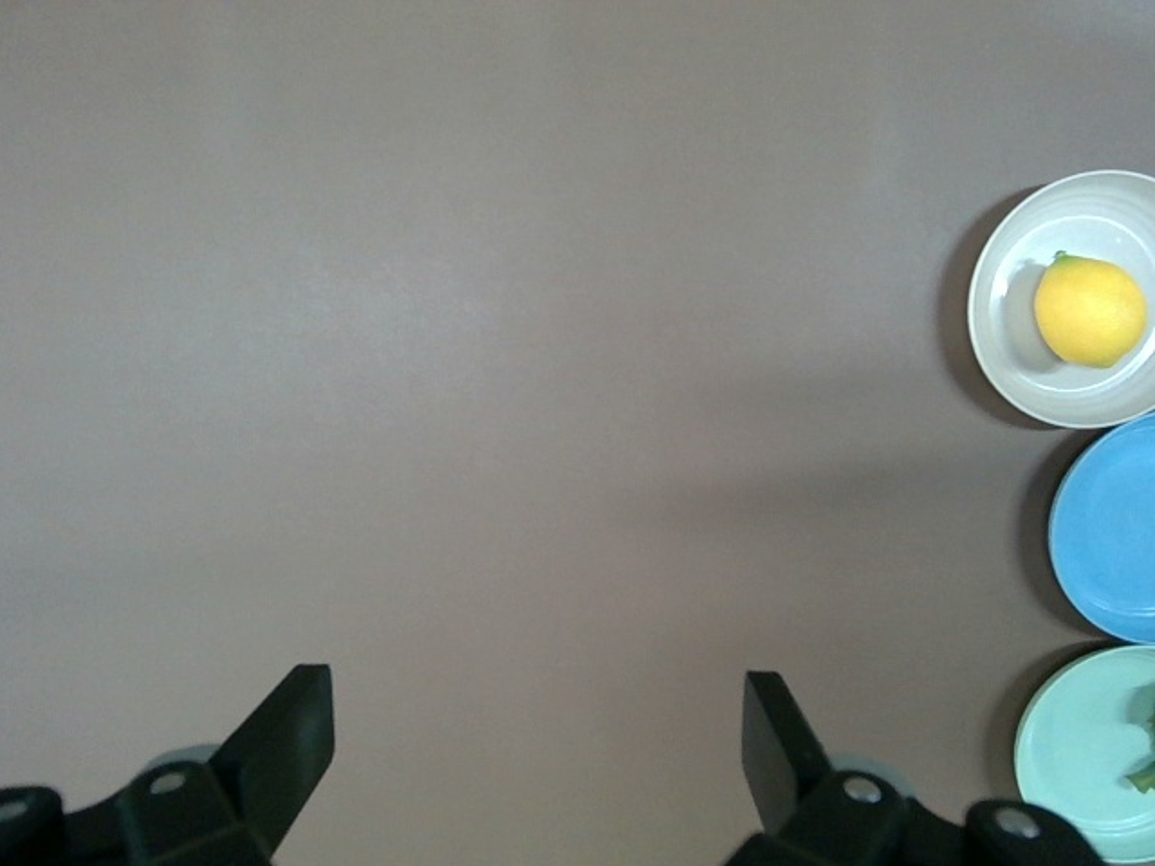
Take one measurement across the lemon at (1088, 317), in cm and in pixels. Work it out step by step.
True span: about 7.5 cm
Endpoints: (1079, 363), (1100, 260)
Apparent span = sqrt((1100 - 1079)^2 + (363 - 260)^2) = 105 px
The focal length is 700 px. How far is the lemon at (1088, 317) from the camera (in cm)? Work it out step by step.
Distance = focal length * true span / apparent span = 700 * 7.5 / 105 = 50.0 cm
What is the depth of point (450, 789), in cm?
61.7
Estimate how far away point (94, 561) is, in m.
0.591
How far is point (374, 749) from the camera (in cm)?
61.2
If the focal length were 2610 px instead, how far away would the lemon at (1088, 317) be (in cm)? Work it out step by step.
Distance = focal length * true span / apparent span = 2610 * 7.5 / 105 = 186.4 cm
